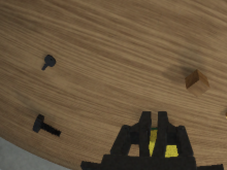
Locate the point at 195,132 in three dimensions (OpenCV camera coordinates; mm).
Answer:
(179, 113, 372)

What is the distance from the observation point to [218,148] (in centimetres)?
41.2

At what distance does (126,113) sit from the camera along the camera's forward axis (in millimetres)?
368

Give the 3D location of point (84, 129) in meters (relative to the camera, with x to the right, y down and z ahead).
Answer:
(-0.077, 0.111, 0.449)

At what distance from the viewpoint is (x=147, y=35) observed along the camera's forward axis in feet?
0.792

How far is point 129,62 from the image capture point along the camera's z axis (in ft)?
0.918

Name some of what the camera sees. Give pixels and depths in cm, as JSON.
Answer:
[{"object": "bolt", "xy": [44, 126], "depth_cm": 44.1}, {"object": "key", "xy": [49, 62], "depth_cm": 31.7}, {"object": "cube", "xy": [197, 84], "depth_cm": 24.6}]

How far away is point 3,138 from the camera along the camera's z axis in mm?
718

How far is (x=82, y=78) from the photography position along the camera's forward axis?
328 mm

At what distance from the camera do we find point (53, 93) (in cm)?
38.0

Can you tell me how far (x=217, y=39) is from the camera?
0.713ft
